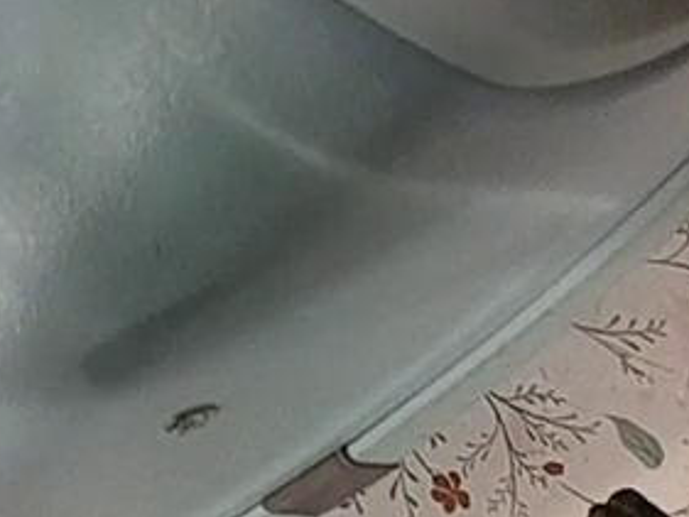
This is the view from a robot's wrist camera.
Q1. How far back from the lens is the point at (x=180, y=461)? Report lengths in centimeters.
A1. 15 cm

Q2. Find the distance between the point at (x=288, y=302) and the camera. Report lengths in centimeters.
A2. 11 cm

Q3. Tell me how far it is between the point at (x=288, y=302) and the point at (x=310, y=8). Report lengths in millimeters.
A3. 48 mm

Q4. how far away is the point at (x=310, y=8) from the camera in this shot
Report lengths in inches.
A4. 3 in

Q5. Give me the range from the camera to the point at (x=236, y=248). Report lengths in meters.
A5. 0.10 m

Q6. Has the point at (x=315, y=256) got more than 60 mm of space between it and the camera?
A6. yes

